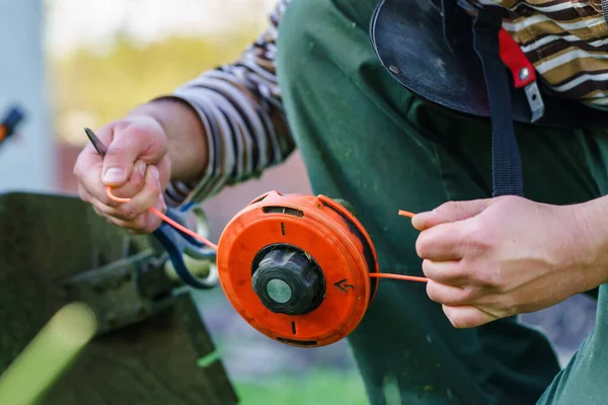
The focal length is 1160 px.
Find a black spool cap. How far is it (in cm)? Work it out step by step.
Position in the image: (288, 280)
Edges: (257, 255), (318, 305)
Span in the image = sqrt((318 - 257)^2 + (305 - 255)^2) = 79 px
True span ≈ 5.8 cm
Depth = focal length * true span / span in the image = 1160 * 5.8 / 79 = 85.2 cm
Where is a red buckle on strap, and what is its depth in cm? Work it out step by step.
Position in the image: (516, 60)
Edges: (501, 28), (528, 83)
Span in the image = sqrt((528 - 501)^2 + (83 - 28)^2) = 61 px
True span ≈ 5.3 cm
Depth = focal length * true span / span in the image = 1160 * 5.3 / 61 = 100.8 cm
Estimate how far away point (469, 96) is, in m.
0.996
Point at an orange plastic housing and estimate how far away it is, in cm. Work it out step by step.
Position in the image: (314, 240)
Edges: (235, 216), (365, 311)
Span in the image = sqrt((365 - 235)^2 + (311 - 216)^2) = 161 px
True span ≈ 12.1 cm
Depth = focal length * true span / span in the image = 1160 * 12.1 / 161 = 87.2 cm
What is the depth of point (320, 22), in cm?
108.8
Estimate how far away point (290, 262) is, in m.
0.855
